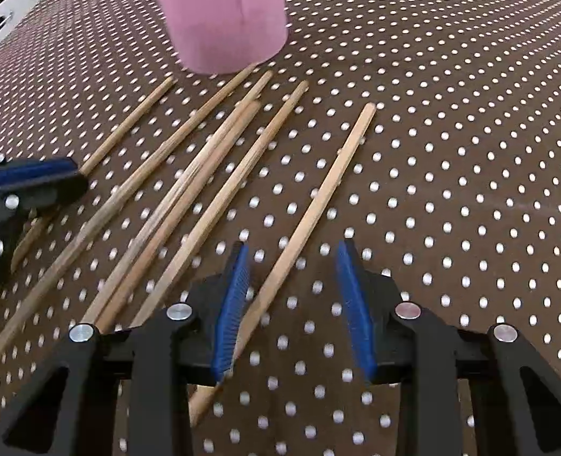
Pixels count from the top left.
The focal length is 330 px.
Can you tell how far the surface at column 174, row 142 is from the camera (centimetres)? around 16.6 centimetres
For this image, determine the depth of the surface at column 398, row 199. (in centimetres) around 13.9 centimetres
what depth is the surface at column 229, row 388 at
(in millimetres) around 115 millimetres
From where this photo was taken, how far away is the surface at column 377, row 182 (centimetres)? around 14.4 centimetres
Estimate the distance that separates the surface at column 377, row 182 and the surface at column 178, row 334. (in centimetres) around 10.8 centimetres
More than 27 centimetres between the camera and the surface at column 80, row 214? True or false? false
